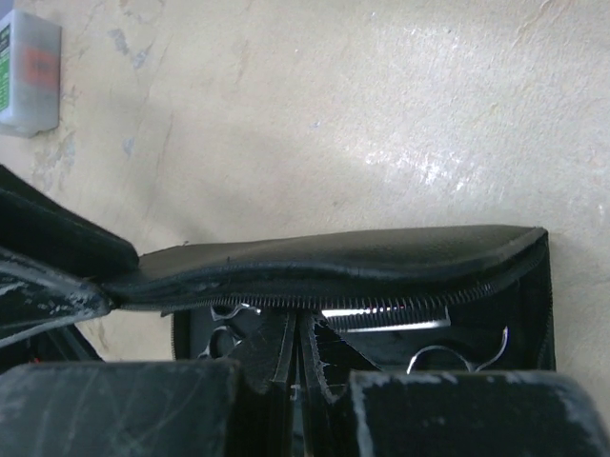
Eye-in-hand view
| deeper object, the surface at (29, 162) vs the surface at (314, 224) | the surface at (29, 162) |
| the surface at (510, 174) distance to camera | 161mm |
| Euclidean distance the surface at (261, 150) to the surface at (308, 40) | 65mm |
| depth reading for the surface at (261, 150) | 243mm |
| relative depth the surface at (71, 89) wrt the surface at (597, 354) | 259mm |
| the surface at (308, 40) camera depth | 224mm |
